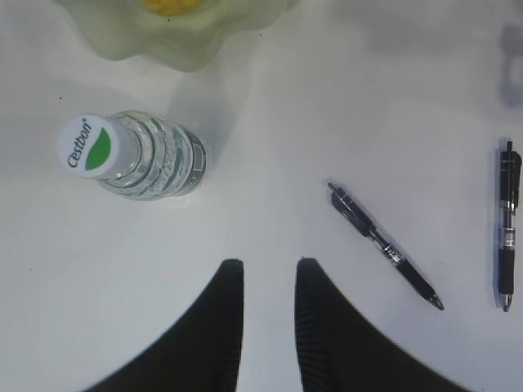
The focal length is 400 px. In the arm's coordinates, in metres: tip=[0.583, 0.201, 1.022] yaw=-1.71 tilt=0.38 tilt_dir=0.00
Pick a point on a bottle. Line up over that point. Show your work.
Bottle: pixel (156, 159)
Spot straight below the gripper: (280, 218)
Offset right in the picture ≈ -0.070 m
Offset up in the picture ≈ 0.045 m
Picture right, in the arm's axes = (cos(yaw), sin(yaw)) = (cos(-1.71), sin(-1.71)) = (-0.139, -0.990)
Picture up, in the arm's axes = (-sin(yaw), cos(yaw)) = (0.990, -0.139)
Move = offset right × picture right + offset up × picture up = -0.070 × (-0.139, -0.990) + 0.045 × (0.990, -0.139) = (0.054, 0.063) m
New position = tip + move = (0.583, 0.201) + (0.054, 0.063) = (0.637, 0.264) m
Length of the move = √(0.054² + 0.063²) = 0.083 m
Lined up already (within 0.02 m)? 0.083 ≥ 0.02, so no
